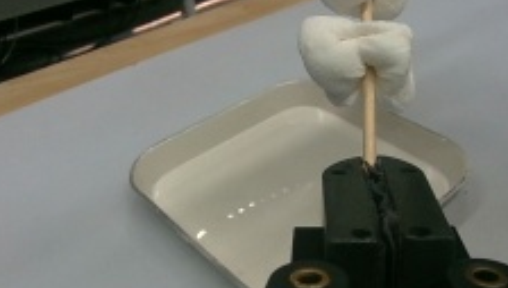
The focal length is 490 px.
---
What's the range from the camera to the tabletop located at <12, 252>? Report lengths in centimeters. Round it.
around 27 cm
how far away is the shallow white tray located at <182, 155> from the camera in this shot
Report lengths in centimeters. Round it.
around 31 cm
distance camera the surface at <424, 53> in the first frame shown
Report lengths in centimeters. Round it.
around 40 cm
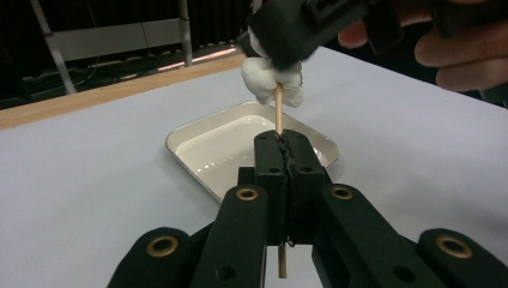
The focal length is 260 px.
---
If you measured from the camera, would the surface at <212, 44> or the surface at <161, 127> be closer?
the surface at <161, 127>
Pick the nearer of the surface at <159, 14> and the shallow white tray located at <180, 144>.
the shallow white tray located at <180, 144>
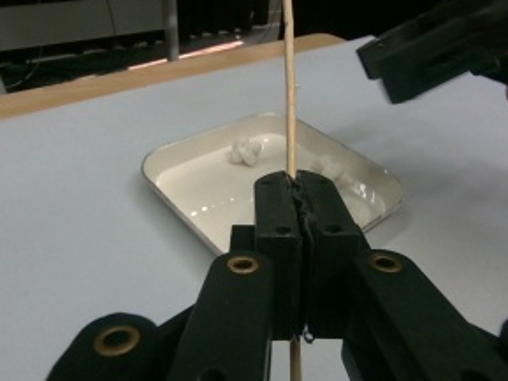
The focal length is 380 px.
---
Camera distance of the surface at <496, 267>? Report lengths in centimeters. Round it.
around 24 cm
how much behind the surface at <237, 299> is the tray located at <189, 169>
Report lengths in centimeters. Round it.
around 24 cm
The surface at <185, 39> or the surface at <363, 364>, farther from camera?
the surface at <185, 39>
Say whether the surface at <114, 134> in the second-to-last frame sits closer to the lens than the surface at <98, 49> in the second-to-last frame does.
yes
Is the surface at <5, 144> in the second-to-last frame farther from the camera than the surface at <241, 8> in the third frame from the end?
no
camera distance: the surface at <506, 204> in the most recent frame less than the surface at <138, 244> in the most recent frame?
no
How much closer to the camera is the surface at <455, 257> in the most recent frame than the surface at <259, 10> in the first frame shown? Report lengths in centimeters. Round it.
30 cm
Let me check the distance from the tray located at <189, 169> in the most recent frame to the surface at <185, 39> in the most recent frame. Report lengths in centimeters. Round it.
around 224 cm
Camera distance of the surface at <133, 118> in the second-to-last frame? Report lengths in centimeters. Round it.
around 34 cm
